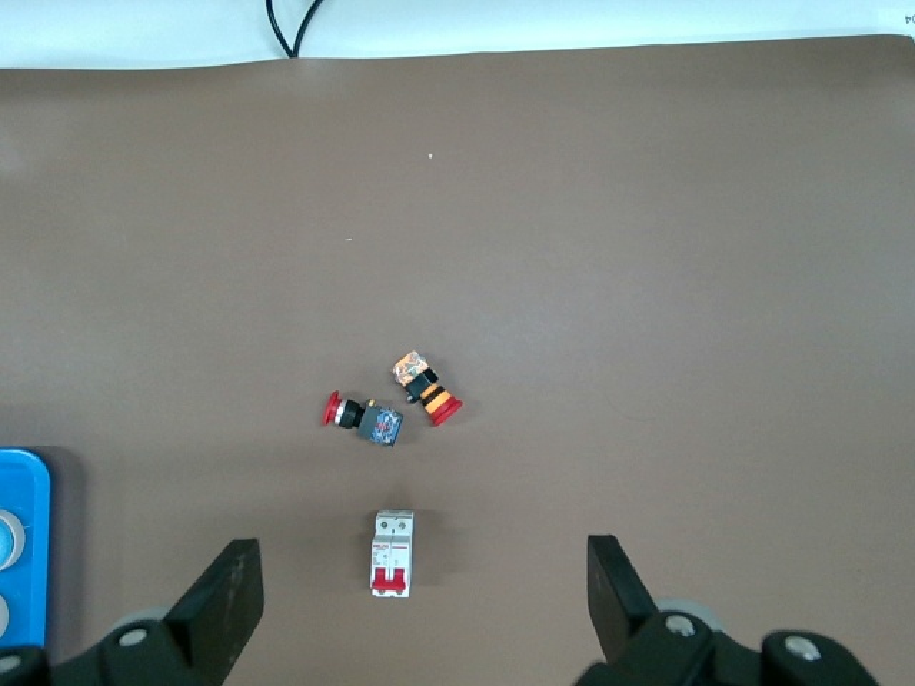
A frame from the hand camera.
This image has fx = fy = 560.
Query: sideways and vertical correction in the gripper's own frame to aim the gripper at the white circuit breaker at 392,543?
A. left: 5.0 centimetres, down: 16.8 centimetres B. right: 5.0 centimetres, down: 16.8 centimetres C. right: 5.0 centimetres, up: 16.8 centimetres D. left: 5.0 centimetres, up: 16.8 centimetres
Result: A. left: 5.0 centimetres, down: 16.8 centimetres
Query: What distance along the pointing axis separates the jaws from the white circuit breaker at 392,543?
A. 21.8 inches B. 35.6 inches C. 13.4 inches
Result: C. 13.4 inches
